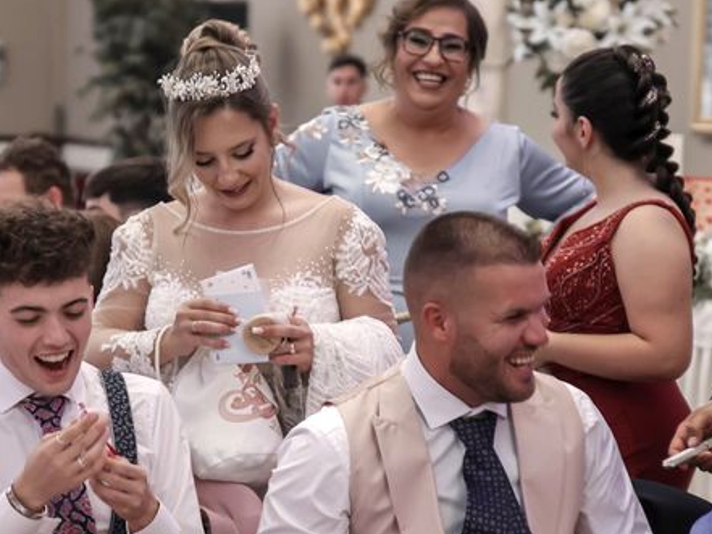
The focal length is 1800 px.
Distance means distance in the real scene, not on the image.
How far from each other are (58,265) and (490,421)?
2.48 feet

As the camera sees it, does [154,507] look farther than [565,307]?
No

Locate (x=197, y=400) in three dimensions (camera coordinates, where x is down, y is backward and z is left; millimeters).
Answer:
(252, -3387, 297)

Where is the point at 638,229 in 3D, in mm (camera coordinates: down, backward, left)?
(-72, -3483, -550)

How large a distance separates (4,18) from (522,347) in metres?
13.2

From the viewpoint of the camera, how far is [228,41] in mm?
3570

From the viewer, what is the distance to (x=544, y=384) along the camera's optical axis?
2888 mm

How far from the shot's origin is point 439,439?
9.12ft

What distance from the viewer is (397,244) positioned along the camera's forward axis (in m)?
4.16

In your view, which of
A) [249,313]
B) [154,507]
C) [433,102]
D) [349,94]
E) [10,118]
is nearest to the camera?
[154,507]

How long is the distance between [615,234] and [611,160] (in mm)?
190

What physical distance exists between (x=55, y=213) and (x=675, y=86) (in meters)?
4.93

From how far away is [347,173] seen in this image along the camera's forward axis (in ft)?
13.7

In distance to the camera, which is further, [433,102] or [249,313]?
[433,102]

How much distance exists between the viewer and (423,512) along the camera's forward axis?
2688 millimetres

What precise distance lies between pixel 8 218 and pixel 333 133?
4.42 ft

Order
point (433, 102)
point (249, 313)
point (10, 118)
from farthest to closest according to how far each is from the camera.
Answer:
point (10, 118) → point (433, 102) → point (249, 313)

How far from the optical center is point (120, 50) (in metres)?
11.9

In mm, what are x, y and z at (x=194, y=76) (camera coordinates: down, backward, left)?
(-363, -3438, 308)

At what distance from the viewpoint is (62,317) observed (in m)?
2.98

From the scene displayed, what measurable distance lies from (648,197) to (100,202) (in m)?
2.03

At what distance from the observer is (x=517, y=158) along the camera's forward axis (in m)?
4.26

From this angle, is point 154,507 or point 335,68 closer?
point 154,507
